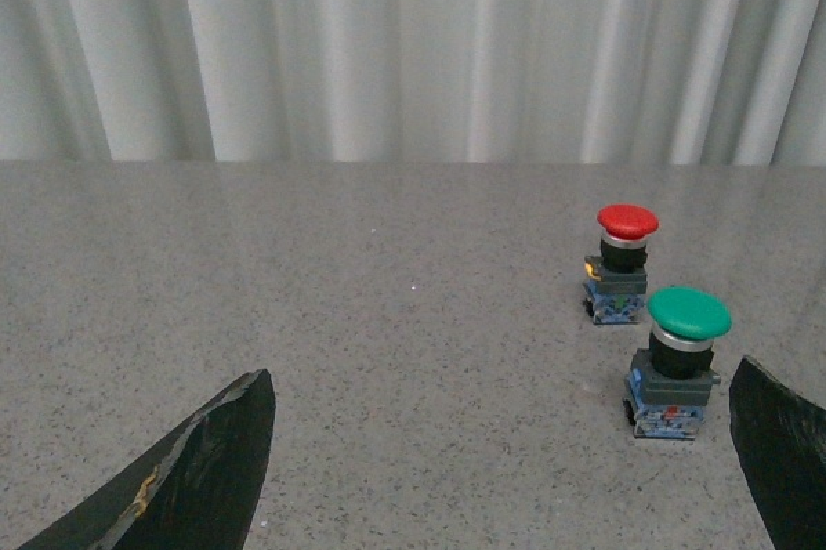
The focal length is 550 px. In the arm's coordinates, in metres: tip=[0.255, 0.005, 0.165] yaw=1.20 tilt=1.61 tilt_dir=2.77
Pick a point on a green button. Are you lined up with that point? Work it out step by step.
Green button: at (688, 317)
Spot straight below the gripper: below the image
Error right in the image ≈ 0.105 m
Error up in the image ≈ 0.128 m
Image right, in the arm's axes = (cos(yaw), sin(yaw)) = (cos(1.20), sin(1.20)) = (0.362, 0.932)
Image up, in the arm's axes = (-sin(yaw), cos(yaw)) = (-0.932, 0.362)
Move = error right · image right + error up · image up = 0.105 · (0.362, 0.932) + 0.128 · (-0.932, 0.362) = (-0.081, 0.144) m
New position = tip + move = (0.255, 0.005) + (-0.081, 0.144) = (0.174, 0.149) m
Distance to move = √((-0.081)² + 0.144²) = 0.165 m
Lined up (within 0.02 m)? 0.165 ≥ 0.02, so no
